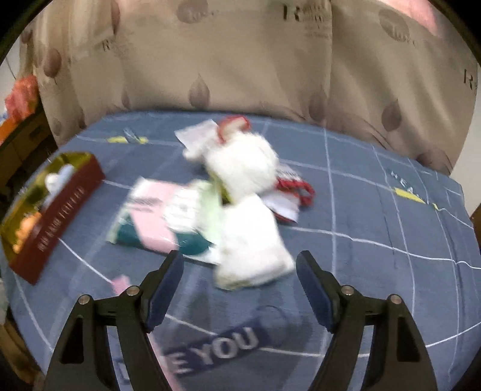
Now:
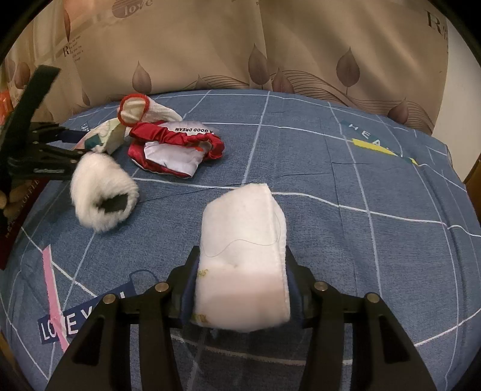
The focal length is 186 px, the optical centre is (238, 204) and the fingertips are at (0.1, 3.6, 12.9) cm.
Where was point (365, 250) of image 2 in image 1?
[406, 280]
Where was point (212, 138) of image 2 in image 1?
[308, 186]
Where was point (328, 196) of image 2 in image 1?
[385, 242]
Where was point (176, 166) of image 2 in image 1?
[283, 212]
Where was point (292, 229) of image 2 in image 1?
[366, 268]
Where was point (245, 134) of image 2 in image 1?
[319, 179]
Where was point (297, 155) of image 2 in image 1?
[361, 204]
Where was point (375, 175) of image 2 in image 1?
[411, 222]
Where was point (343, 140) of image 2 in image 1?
[389, 190]
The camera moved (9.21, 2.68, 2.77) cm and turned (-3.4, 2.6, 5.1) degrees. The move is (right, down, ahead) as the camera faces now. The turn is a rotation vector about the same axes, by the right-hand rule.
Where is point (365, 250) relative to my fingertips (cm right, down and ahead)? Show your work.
Match in image 1: (406, 280)
Lens distortion: too large to triangulate
Depth by eye ≈ 11.8 cm
Right of the camera ≈ 10.0 cm
Down from the camera ≈ 3.6 cm
Offset = (right, down, depth) − fingertips = (10.0, 3.6, 11.8) − (0.1, 3.6, 12.9) = (9.9, 0.0, -1.1) cm
Between the fingers? no
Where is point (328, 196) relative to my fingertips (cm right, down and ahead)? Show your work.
Match in image 1: (385, 242)
Lens distortion: too large to triangulate
Depth by eye ≈ 15.3 cm
Right of the camera ≈ 8.1 cm
Down from the camera ≈ -0.7 cm
Offset = (right, down, depth) − fingertips = (8.1, -0.7, 15.3) − (0.1, 3.6, 12.9) = (8.0, -4.3, 2.4) cm
Between the fingers? no
